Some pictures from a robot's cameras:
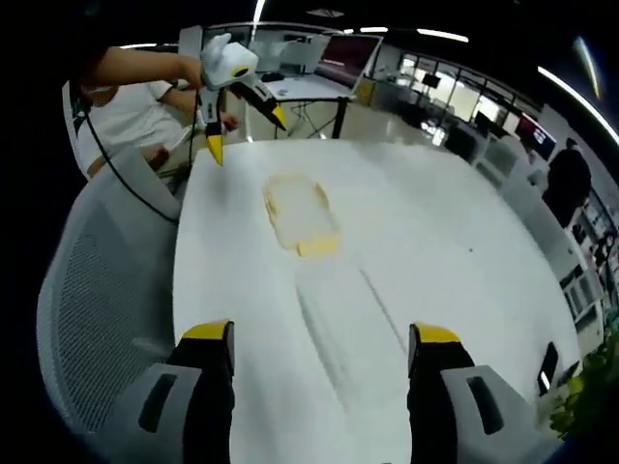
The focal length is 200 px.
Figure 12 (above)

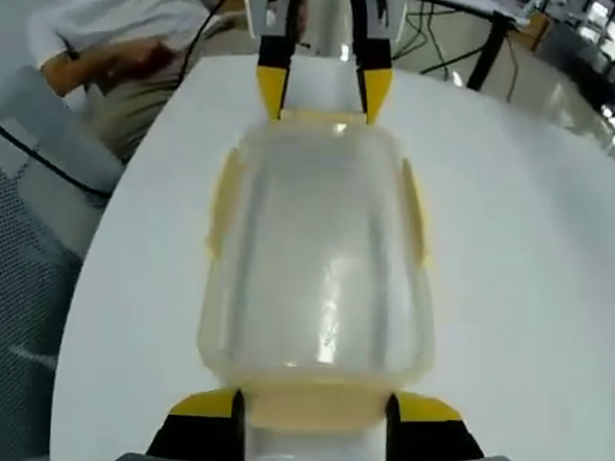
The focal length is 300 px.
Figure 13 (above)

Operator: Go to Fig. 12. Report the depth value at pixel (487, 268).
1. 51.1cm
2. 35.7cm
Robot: 2
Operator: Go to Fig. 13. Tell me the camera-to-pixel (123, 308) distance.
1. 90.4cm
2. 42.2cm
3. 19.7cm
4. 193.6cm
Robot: 3
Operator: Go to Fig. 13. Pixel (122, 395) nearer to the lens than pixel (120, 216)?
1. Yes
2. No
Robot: 1
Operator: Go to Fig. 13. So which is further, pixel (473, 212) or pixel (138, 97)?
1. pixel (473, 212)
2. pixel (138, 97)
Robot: 2
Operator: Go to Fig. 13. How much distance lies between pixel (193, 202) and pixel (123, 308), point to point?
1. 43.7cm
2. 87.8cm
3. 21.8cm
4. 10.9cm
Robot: 4
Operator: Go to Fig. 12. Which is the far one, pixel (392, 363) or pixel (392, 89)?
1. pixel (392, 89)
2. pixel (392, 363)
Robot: 1
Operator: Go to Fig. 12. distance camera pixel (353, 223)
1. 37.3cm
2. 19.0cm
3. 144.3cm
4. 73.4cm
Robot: 1
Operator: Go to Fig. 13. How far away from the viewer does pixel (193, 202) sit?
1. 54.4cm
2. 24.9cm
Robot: 2
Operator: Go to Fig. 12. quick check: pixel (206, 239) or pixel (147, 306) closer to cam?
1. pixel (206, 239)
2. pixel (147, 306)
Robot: 2
